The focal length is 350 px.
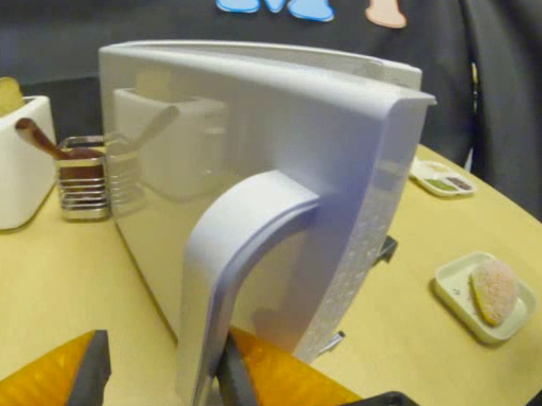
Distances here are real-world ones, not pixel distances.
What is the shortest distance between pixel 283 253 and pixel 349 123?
0.199ft

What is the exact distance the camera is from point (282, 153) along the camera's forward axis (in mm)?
119

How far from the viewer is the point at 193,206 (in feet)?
0.624

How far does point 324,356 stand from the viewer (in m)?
0.301

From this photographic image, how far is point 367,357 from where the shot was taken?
0.997 feet

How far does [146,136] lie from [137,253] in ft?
0.559

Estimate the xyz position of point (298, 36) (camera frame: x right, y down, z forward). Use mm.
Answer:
(114, -519, 852)

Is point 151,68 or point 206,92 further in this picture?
point 151,68

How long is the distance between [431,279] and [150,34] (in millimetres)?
807

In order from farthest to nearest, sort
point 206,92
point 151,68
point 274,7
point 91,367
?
point 274,7, point 151,68, point 206,92, point 91,367

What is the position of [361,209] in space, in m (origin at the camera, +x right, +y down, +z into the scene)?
(0.028, 0.002, 0.101)

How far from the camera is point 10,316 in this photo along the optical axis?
0.252 metres

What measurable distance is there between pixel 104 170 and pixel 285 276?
0.371 meters

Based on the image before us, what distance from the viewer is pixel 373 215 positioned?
0.113 metres

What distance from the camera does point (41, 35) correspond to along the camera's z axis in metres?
0.550

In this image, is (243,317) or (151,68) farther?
(151,68)

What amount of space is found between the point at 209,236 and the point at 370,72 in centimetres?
41.5

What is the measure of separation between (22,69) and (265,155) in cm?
77.8

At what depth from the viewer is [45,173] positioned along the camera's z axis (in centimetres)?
45.9

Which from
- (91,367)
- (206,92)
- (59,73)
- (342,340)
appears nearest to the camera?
(91,367)

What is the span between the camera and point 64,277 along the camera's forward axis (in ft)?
1.074

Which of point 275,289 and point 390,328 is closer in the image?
point 275,289

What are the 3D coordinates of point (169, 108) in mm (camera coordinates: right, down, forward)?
(-59, -65, 188)
